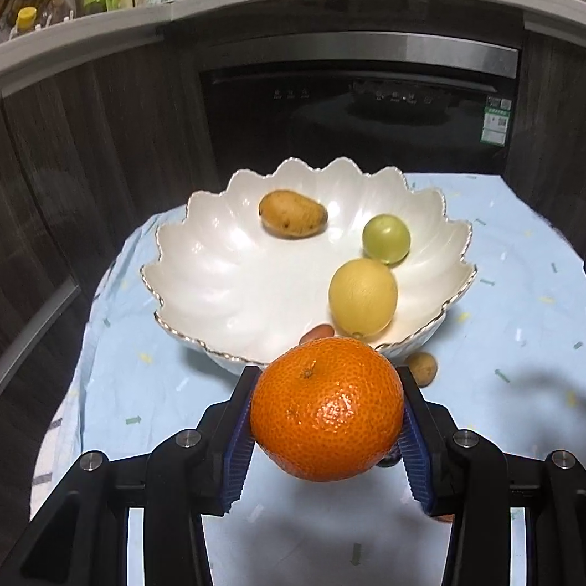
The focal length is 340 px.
Operator: If the small tan round fruit near [421, 368] is going to bump into the orange mandarin near [327, 408] by moving sideways, it has to move which way in the picture, right or left?
Robot: left
Operator: If the camera were pointing due north, would the small tan round fruit near [421, 368] be east or west of the orange mandarin near [327, 408]?
Robot: east
Operator: Which of the orange mandarin near [327, 408] or the large yellow citrus near [363, 296] could the wrist camera touch with a shorter straight move?
Robot: the orange mandarin
Operator: Say the pale blue cloth near [523, 354] is blown leftward. Does it drift toward the middle or the edge of the image?
Robot: the middle
Operator: Hooking the round green fruit near [385, 238] and towing it leftward across the picture would take it which way, away from the centre or toward the centre?
Robot: toward the centre
Operator: To crop the round green fruit near [385, 238] out of this picture while leaving the brownish-yellow mango-like fruit near [292, 213] in, which edge, right or left, should the crop come from?
Robot: right
